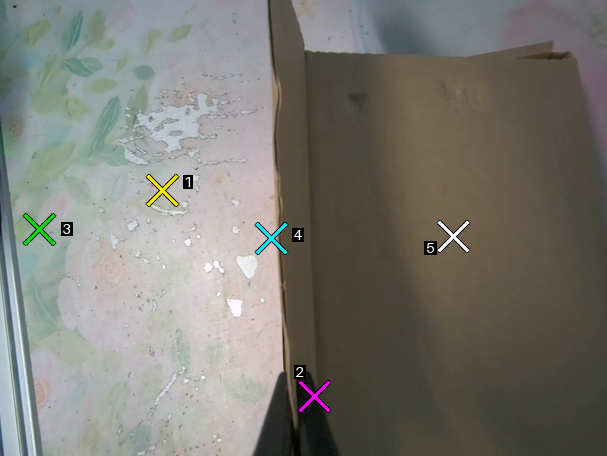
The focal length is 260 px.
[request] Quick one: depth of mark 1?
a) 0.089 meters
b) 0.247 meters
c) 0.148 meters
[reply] b)
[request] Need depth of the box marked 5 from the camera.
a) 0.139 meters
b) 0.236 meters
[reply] a)
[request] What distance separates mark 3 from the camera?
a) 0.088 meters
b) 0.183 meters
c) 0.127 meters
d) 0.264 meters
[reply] d)
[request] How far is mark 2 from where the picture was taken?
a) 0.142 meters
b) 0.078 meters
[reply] b)
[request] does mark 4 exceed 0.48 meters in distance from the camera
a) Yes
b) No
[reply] b)
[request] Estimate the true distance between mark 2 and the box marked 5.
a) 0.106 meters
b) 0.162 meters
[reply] a)
